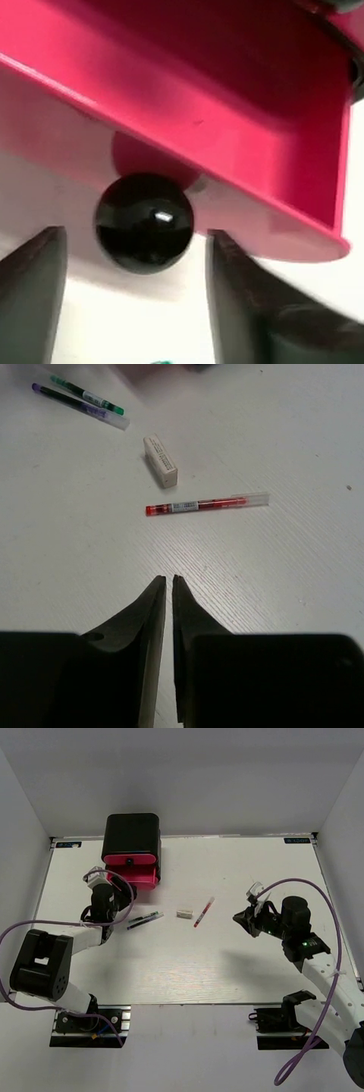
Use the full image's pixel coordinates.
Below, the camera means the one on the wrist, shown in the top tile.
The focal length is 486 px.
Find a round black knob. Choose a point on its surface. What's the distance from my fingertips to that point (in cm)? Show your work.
Where the fingertips would meet: at (133, 239), depth ≈ 14.9 cm
Round black knob: at (143, 221), depth ≈ 13.6 cm
Ahead = object depth - fingertip depth = 13.6 - 14.9 = -1.3 cm
Right of the fingertips ≈ 0.3 cm
Down from the fingertips ≈ -0.6 cm
Distance = √(ahead² + right² + down²) = √((-1.3)² + 0.3² + (-0.6)²) = 1.5 cm
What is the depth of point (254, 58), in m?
0.210
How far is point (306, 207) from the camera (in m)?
0.198
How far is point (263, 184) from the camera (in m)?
0.211
